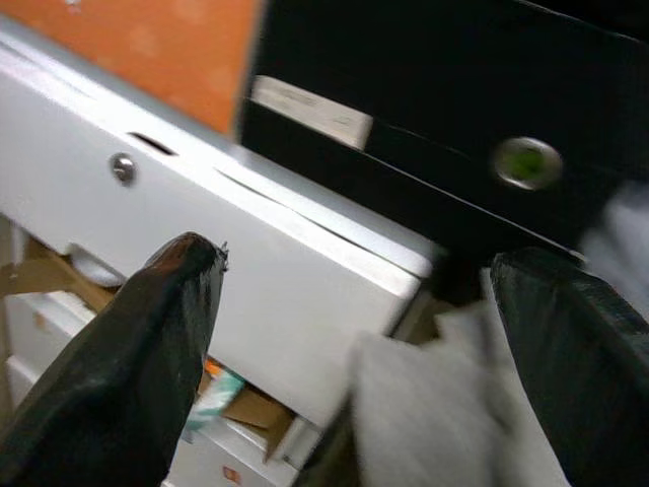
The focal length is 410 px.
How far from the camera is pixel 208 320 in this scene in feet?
0.292

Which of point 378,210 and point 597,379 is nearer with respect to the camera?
point 597,379

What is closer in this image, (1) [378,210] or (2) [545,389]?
(2) [545,389]

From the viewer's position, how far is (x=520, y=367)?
0.297ft

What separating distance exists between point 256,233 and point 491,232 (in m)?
0.139

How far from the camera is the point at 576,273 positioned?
0.250 ft

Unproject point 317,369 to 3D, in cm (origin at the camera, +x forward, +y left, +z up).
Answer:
(29.0, 0.5, -9.0)

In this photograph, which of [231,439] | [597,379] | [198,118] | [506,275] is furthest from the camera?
[231,439]

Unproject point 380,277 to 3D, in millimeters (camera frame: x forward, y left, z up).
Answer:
(241, -32, -21)

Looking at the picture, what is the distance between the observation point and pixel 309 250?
9.84 inches

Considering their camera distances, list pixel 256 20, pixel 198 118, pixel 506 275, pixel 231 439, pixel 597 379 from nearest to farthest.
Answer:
pixel 597 379
pixel 506 275
pixel 256 20
pixel 198 118
pixel 231 439

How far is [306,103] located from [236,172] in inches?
2.84

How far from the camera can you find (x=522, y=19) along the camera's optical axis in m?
0.166

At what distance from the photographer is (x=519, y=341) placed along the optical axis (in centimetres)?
9.0

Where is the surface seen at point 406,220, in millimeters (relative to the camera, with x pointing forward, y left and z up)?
(231, -45, 11)

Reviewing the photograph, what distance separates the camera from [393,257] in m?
0.245

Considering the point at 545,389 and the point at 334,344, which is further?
the point at 334,344

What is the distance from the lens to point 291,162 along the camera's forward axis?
0.247 meters

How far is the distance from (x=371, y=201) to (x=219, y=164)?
106 millimetres

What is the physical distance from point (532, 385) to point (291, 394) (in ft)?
0.831

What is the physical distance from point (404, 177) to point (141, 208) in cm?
19.3

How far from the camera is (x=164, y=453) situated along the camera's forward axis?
6.9cm

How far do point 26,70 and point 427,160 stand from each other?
29.6 cm
